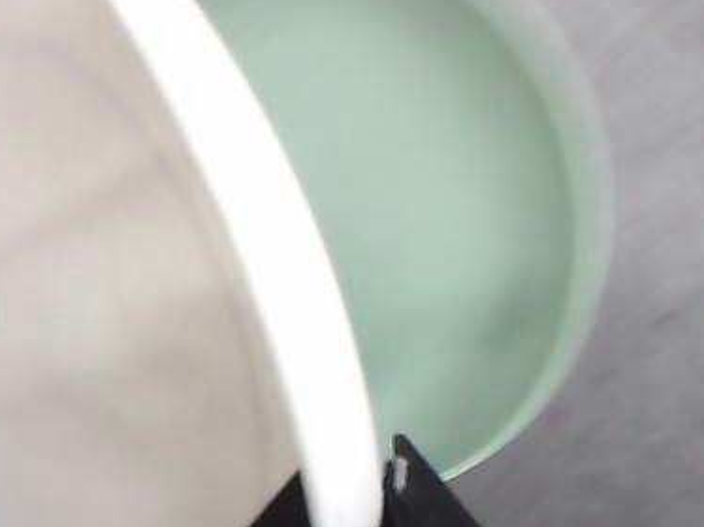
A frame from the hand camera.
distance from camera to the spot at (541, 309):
11.4 inches
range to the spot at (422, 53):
11.8 inches
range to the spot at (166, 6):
4.0 inches
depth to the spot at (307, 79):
12.9 inches
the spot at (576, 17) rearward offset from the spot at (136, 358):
15.9 inches
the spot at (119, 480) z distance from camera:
6.4 inches
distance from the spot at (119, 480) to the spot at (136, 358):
1.0 inches
